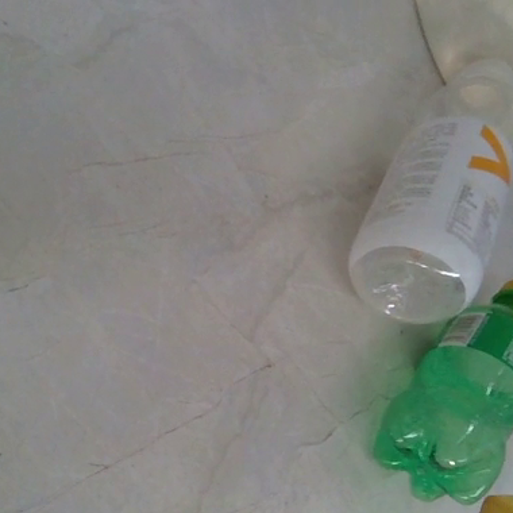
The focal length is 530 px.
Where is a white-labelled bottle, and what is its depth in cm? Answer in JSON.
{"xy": [423, 243], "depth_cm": 24.7}
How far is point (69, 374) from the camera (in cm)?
21.3
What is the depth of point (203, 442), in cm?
24.2
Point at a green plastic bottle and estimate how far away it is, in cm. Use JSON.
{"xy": [447, 428], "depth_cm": 25.8}
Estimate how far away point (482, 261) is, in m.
0.256
